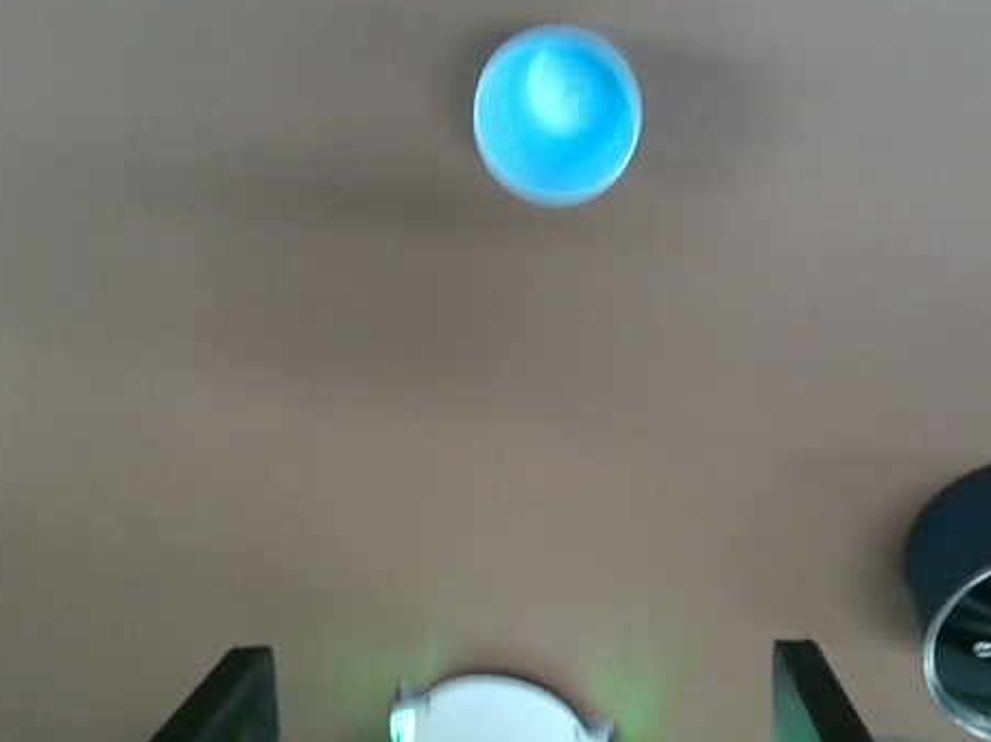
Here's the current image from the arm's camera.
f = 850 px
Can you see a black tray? no
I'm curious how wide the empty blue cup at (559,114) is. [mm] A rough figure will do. roughly 85 millimetres
